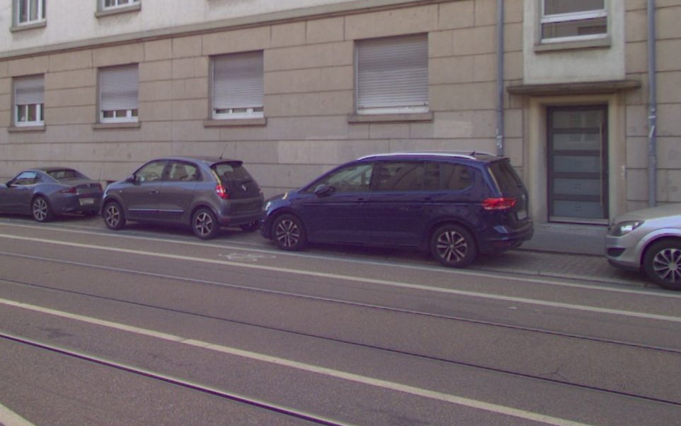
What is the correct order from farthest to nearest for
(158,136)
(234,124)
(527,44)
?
(158,136) → (234,124) → (527,44)

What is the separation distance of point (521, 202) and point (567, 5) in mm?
8009

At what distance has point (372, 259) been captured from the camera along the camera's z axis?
1175cm

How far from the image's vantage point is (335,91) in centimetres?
1600

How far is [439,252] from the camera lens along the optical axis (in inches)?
436

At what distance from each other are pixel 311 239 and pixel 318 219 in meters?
0.39

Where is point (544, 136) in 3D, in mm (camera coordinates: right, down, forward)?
(3783, -1440, 14300)

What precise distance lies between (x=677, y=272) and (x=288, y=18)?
9.80 m

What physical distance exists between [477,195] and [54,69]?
15.0m

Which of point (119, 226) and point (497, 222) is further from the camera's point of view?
point (119, 226)

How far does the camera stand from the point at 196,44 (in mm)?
17721

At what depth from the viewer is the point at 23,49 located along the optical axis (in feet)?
69.0

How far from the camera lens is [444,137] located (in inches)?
589

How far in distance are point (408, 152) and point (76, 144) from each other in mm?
11687

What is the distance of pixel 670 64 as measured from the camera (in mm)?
13098

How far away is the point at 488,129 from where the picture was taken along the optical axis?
14.6 metres

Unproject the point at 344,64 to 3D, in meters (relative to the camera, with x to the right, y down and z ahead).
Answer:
(0.08, -3.22, 15.87)

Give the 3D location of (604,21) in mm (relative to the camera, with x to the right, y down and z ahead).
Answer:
(5499, -3981, 15959)

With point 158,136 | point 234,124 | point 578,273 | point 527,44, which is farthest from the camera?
point 158,136

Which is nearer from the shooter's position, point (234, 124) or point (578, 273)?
point (578, 273)

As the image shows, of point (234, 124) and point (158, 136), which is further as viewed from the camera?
point (158, 136)

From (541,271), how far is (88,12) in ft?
49.0

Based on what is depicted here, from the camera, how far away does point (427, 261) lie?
37.7ft
